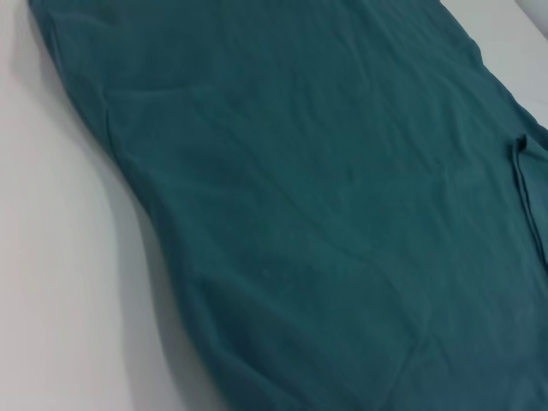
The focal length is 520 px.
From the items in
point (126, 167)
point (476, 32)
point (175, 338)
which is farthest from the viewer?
point (476, 32)

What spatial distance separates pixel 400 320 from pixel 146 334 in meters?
0.14

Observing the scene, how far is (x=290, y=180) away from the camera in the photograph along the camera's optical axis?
1.005 ft

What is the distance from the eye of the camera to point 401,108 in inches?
17.17

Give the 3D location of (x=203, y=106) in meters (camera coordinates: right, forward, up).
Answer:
(-0.038, 0.305, 0.060)

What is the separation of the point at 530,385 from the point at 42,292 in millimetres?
274

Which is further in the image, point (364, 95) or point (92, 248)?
point (364, 95)

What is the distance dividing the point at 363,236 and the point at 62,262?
171 mm

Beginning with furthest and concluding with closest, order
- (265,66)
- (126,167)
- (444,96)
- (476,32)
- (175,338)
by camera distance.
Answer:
1. (476,32)
2. (444,96)
3. (265,66)
4. (126,167)
5. (175,338)

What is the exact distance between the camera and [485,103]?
1.764 feet

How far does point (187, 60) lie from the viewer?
0.32 meters

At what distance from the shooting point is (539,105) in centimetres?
64.8

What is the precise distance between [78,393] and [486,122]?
1.491 ft

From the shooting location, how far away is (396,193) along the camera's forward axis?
0.36 m

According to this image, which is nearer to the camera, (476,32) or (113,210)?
(113,210)

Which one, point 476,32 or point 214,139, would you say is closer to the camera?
point 214,139

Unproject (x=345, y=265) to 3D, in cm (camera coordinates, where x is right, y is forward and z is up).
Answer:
(4.2, 28.7, -3.1)

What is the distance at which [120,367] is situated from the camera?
7.72 inches

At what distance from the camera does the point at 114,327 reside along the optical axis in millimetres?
204

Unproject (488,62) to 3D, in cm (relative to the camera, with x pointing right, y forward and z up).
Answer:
(26.9, 64.5, 18.0)

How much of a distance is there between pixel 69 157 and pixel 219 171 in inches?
2.98

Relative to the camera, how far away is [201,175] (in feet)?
0.89

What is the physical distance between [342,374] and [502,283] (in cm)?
17.4
